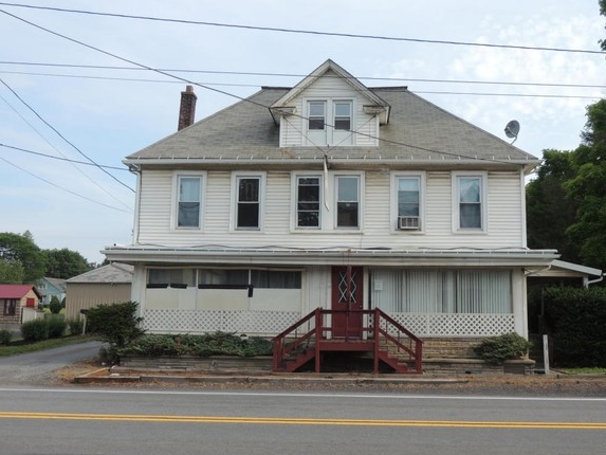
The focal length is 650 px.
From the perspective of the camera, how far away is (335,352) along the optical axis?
17.6 m

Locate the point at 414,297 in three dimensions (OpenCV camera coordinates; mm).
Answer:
(3092, 1957, 17955)

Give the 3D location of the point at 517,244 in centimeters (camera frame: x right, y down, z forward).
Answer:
(602, 49, 1803)

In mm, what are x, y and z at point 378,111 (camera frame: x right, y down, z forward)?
(2265, -3493, 19464)

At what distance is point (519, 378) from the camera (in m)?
15.7

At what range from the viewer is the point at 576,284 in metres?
26.8

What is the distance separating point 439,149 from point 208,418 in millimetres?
11897

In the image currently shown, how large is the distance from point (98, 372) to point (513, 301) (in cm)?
1095

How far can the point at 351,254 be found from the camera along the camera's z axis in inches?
671

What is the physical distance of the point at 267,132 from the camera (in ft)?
67.0

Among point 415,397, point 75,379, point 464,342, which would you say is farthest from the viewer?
point 464,342

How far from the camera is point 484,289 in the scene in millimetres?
17818

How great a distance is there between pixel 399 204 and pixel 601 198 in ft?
34.8

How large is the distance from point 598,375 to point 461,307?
12.5 ft

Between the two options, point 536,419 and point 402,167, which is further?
point 402,167

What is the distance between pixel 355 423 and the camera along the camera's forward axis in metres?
9.19

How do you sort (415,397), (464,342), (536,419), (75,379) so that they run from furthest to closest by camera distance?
(464,342) → (75,379) → (415,397) → (536,419)

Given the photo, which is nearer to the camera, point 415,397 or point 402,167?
point 415,397

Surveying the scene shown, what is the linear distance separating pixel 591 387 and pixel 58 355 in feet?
55.1

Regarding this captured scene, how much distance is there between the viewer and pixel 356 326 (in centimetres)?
1788

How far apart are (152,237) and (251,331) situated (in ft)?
13.3

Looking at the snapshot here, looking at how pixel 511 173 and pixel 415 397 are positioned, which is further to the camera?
pixel 511 173

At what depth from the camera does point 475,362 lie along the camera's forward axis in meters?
17.0
